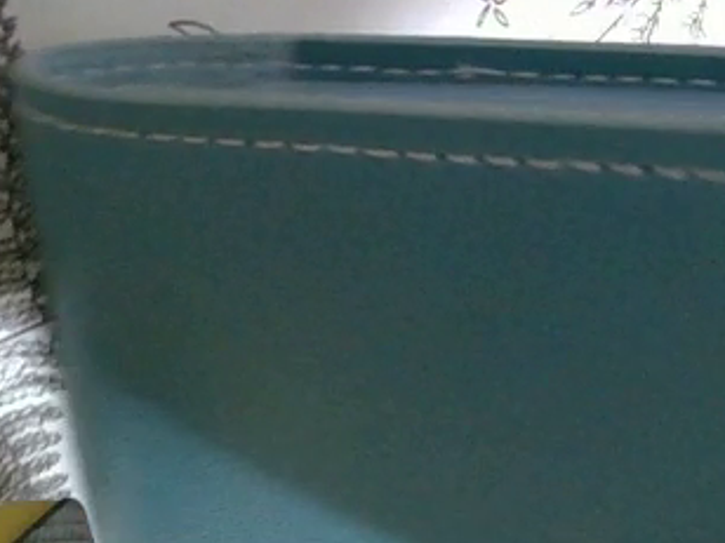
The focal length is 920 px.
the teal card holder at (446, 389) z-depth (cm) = 7.9
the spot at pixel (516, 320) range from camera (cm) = 7.4
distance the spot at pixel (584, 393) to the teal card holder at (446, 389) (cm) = 1.2
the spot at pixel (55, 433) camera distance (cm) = 10.1
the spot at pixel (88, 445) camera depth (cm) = 10.0
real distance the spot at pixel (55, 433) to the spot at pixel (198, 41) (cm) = 4.5
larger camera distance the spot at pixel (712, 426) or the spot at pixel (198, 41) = spot at pixel (198, 41)
